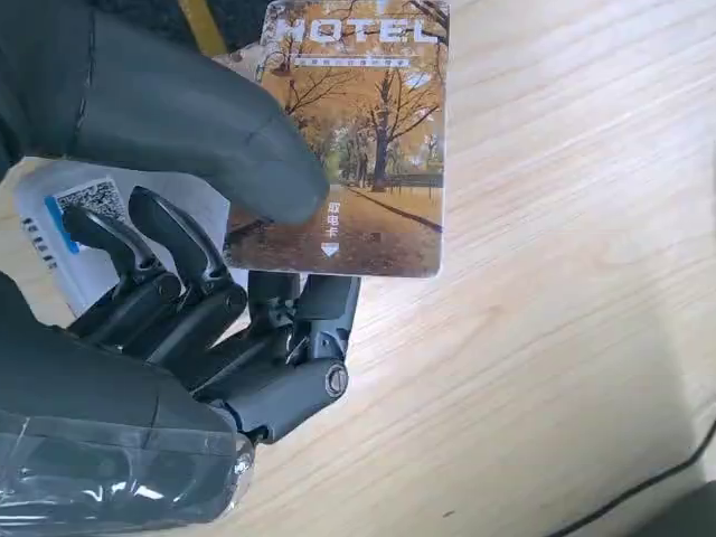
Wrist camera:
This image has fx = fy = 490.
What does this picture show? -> A dark robotic hand holds a hotel card with an autumn park scene above a pale wood-grain table, with a white item bearing a square printed code behind the fingers.
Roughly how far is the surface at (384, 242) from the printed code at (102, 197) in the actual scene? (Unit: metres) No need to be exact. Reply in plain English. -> About 0.11 meters, straight-line.
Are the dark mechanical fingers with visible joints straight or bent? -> Bent
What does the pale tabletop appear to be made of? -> Light wood or wood-look laminate
